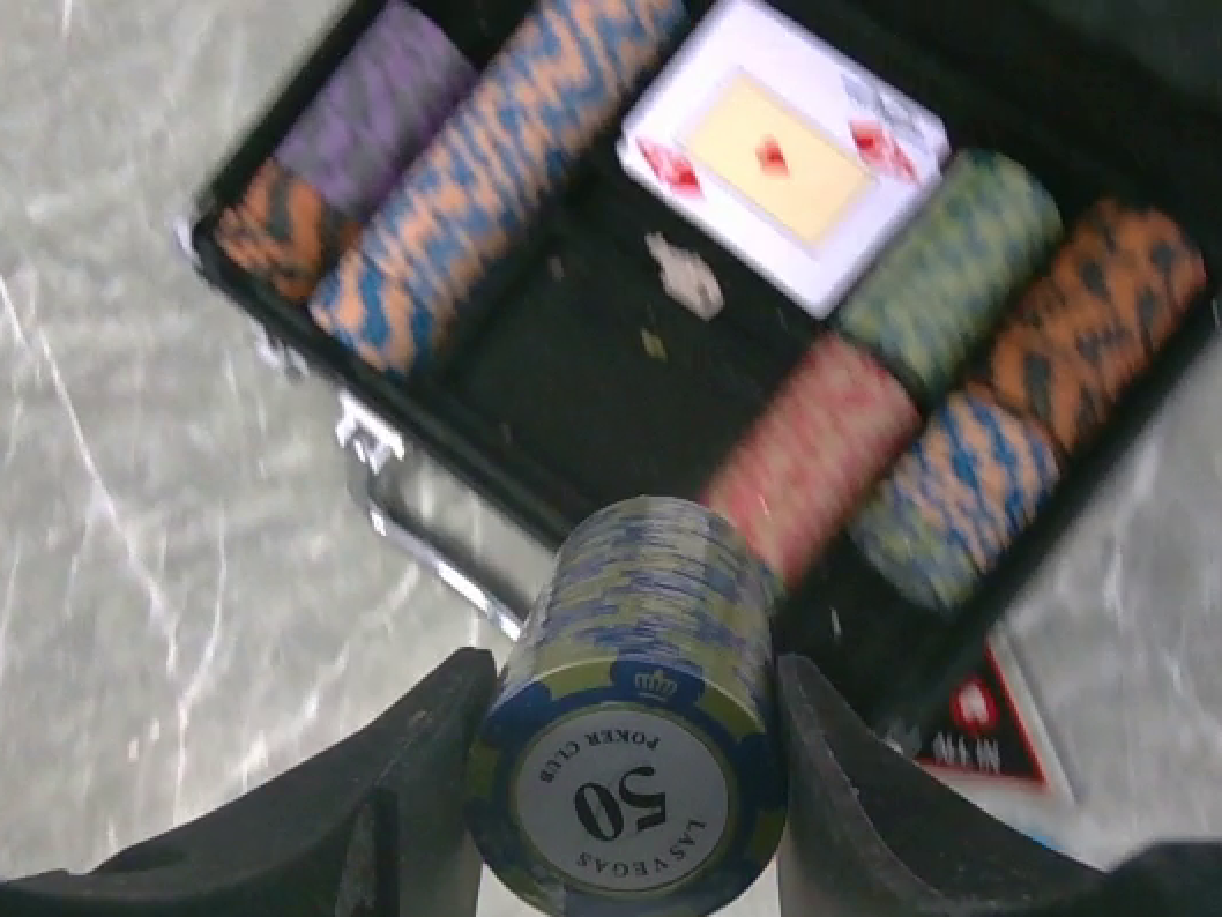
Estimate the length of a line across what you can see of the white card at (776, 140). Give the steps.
Physical size ≈ 9.5 cm
Edge pixels: (673, 61), (894, 231)
Size in pixels = √((894 − 673)² + (231 − 61)²) = 279 px
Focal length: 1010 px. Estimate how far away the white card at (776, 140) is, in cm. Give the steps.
Depth = focal length × physical size / size in pixels = 1010 × 9.5 / 279 = 34.4 cm
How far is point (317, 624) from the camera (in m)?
0.362
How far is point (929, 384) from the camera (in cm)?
30.4
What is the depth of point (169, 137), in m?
0.386
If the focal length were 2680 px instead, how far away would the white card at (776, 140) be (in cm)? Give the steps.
Depth = focal length × physical size / size in pixels = 2680 × 9.5 / 279 = 91.3 cm
